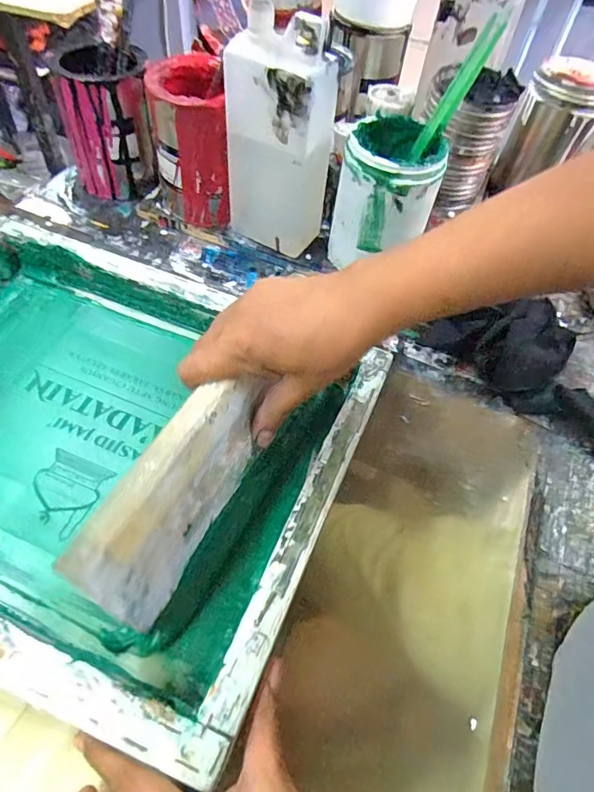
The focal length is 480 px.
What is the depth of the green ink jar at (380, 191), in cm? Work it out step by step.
Edge pixels: (374, 115), (349, 264)
Actual span ≈ 16.2 cm
Span in pixels = √((374 − 349)² + (264 − 115)²) = 151 px
Distance from the camera = focal length × actual span / span in pixels = 480 × 16.2 / 151 = 51.5 cm
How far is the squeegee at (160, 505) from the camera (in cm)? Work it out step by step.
Edge pixels: (259, 377), (98, 606)
Actual span ≈ 18.3 cm
Span in pixels = √((259 − 98)² + (606 − 377)²) = 280 px
Distance from the camera = focal length × actual span / span in pixels = 480 × 18.3 / 280 = 31.4 cm
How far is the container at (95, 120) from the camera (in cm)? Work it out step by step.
Edge pixels: (94, 39), (111, 200)
Actual span ≈ 19.8 cm
Span in pixels = √((111 − 94)² + (200 − 39)²) = 162 px
Distance from the camera = focal length × actual span / span in pixels = 480 × 19.8 / 162 = 58.7 cm
